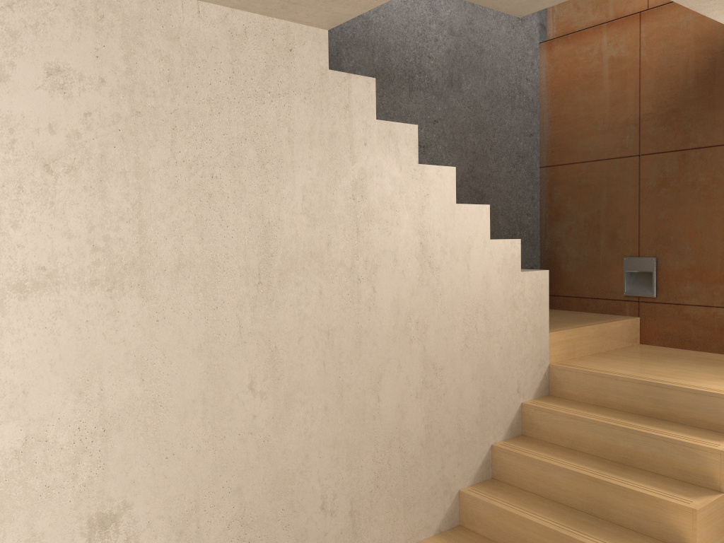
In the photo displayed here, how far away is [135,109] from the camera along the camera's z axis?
2.13 meters

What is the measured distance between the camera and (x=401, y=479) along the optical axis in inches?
115

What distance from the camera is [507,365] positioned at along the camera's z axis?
337cm

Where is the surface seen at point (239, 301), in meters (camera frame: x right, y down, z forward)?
(-0.47, 0.11, 2.39)

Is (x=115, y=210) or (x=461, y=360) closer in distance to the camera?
(x=115, y=210)

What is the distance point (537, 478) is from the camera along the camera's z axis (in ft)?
10.1

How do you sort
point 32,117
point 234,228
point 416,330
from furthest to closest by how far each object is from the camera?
point 416,330 → point 234,228 → point 32,117

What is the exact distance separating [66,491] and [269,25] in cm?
182

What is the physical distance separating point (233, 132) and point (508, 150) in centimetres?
271

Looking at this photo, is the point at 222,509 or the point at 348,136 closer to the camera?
the point at 222,509

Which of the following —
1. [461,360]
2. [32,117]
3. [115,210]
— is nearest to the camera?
[32,117]

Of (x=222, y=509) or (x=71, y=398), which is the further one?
(x=222, y=509)

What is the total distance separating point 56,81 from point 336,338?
55.6 inches

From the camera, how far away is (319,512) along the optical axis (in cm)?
264

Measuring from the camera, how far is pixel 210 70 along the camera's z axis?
2.29 m

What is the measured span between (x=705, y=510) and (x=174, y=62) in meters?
2.67

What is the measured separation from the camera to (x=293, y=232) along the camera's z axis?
2.53 m

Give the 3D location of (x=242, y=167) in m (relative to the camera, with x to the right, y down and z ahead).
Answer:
(-0.45, -0.40, 2.38)

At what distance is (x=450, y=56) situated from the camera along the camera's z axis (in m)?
4.16

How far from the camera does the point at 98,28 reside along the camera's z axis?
2.05 metres

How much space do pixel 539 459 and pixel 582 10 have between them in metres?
3.26

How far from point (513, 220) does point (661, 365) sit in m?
1.54

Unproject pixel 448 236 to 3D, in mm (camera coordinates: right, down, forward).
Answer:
(424, -171, 3068)
